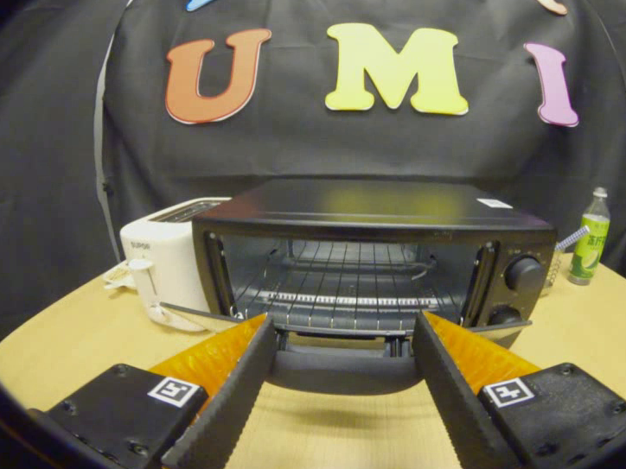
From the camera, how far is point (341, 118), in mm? Maybe 578 mm.
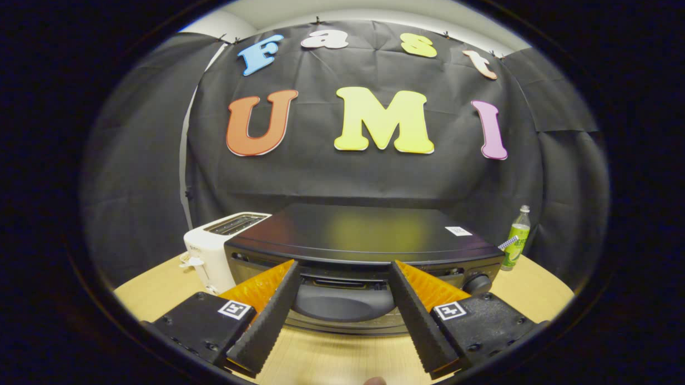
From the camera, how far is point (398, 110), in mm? Maybe 566 mm.
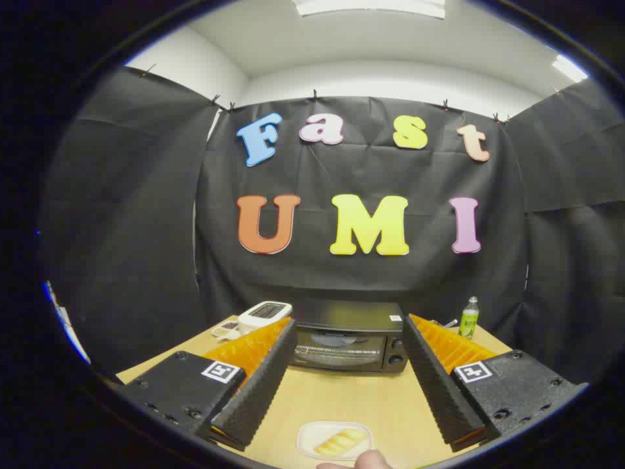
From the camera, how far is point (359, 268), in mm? Maybe 863 mm.
